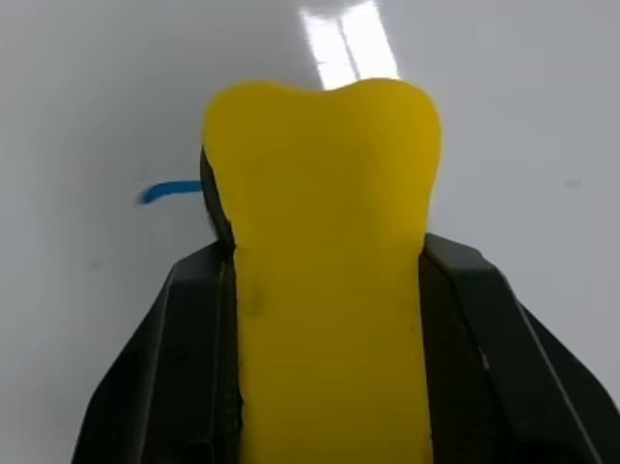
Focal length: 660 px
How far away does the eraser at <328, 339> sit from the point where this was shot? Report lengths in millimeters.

approximately 82 mm

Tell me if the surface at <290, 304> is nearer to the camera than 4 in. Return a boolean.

true

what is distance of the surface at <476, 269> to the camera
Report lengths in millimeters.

approximately 83 mm

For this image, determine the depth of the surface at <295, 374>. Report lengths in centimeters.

approximately 8.0 cm

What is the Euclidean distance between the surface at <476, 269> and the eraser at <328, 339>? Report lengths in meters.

approximately 0.020 m

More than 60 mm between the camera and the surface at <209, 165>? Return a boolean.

true

